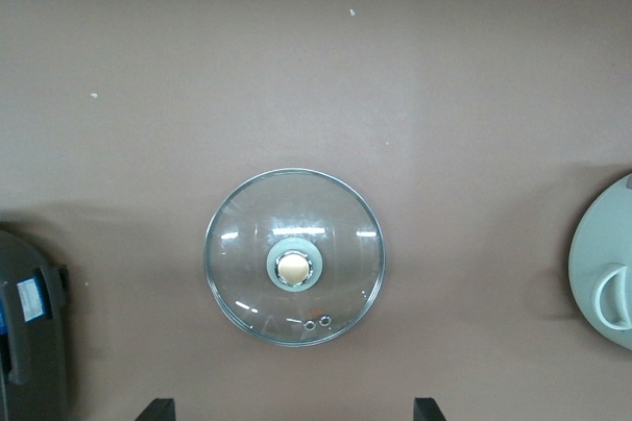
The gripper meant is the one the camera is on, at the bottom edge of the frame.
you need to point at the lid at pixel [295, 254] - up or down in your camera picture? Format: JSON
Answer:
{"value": "up"}
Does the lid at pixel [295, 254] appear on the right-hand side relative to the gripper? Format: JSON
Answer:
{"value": false}
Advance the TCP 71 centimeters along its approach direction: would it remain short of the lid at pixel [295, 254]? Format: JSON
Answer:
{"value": false}
